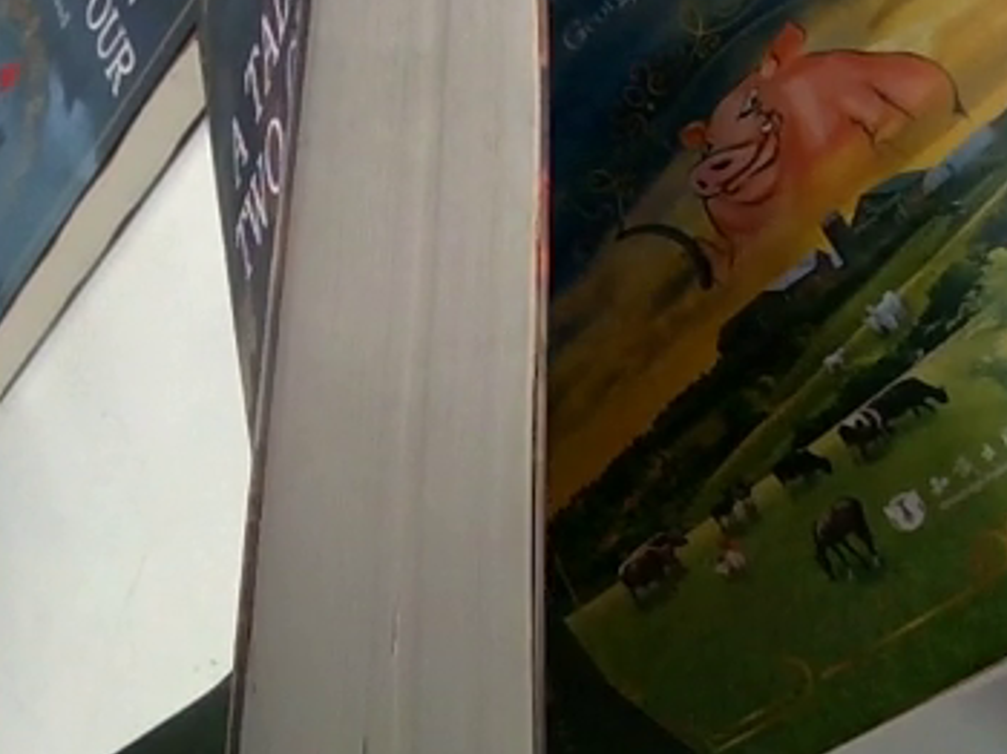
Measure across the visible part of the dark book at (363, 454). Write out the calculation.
Actual span ≈ 2.0 cm
Edge pixels: (255, 452), (537, 458)
Span in pixels = √((537 - 255)² + (458 - 452)²) = 282 px
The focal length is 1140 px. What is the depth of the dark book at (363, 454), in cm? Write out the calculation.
Depth = focal length × actual span / span in pixels = 1140 × 2.0 / 282 = 8.1 cm
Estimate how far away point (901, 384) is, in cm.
15.5
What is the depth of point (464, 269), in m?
0.086
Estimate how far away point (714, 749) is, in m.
0.169
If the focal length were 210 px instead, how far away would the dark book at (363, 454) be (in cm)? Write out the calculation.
Depth = focal length × actual span / span in pixels = 210 × 2.0 / 282 = 1.5 cm
